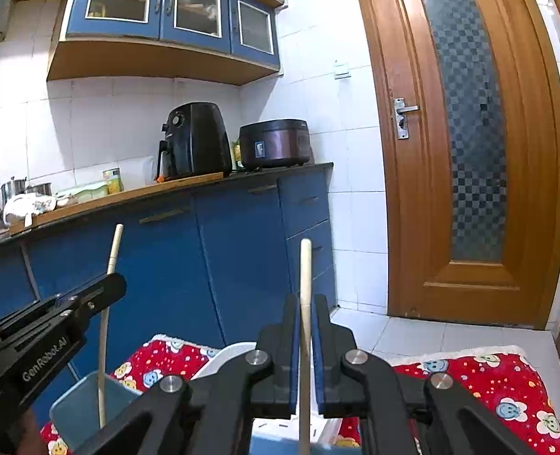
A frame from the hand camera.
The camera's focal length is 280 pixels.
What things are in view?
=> Cabinets, air fryer, cooker, door, patterned cloth, wooden sticks, gripper
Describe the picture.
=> A black gripper reaches over a table in a tiled kitchen, with a counter, appliances and a door behind it.
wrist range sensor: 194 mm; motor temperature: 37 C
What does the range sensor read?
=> 194 mm
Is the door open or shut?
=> The door looks shut.
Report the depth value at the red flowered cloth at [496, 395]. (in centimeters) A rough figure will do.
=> 19 centimetres
